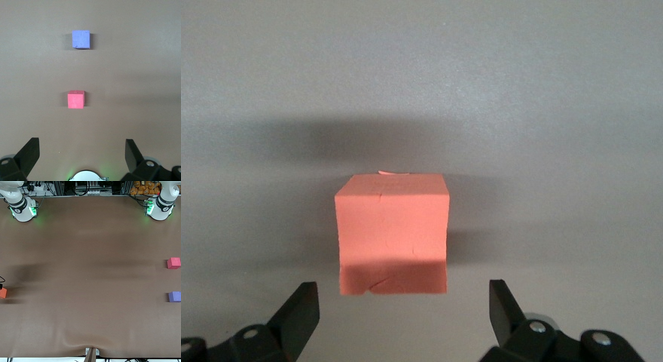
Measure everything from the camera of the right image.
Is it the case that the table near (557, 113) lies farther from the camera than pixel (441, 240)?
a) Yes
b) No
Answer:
a
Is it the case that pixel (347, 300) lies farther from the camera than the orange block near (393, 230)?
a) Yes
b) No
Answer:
a
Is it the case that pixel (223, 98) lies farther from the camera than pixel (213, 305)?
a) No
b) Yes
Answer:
a
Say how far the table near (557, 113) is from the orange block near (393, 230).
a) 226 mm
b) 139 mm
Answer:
b
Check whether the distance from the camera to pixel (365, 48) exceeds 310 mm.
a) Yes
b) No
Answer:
b
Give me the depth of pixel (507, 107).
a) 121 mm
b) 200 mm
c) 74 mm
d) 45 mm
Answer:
b
